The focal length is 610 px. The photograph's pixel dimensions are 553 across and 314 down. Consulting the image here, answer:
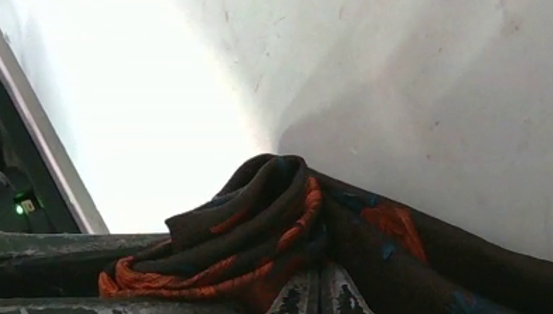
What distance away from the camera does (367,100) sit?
13.1 cm

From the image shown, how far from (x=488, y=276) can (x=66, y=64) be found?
202 millimetres

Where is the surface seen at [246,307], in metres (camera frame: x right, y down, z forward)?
(-0.006, 0.031, 0.122)

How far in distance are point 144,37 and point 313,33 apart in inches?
3.16

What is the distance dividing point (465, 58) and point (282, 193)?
0.170ft

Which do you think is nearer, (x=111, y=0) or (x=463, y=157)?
(x=463, y=157)

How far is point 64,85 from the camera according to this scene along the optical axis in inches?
10.49

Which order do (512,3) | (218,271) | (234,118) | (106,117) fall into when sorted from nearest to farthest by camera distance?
1. (512,3)
2. (218,271)
3. (234,118)
4. (106,117)

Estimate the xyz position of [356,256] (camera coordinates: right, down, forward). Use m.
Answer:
(0.018, 0.022, 0.132)

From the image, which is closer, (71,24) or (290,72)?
(290,72)

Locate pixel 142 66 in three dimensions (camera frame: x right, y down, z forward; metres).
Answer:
(-0.044, -0.029, 0.207)

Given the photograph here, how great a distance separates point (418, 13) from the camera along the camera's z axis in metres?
0.115

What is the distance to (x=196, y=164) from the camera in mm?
196

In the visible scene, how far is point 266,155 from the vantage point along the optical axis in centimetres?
15.1

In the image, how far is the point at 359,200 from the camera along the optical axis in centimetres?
13.5

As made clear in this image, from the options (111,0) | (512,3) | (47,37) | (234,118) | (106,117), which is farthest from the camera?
(47,37)

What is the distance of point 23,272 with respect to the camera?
0.353 ft

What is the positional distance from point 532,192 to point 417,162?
26 mm

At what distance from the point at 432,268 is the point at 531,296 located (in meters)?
0.022

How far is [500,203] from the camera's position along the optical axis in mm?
111

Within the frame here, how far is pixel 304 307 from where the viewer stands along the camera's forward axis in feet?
0.351

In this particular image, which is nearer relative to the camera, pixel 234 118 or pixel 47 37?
pixel 234 118
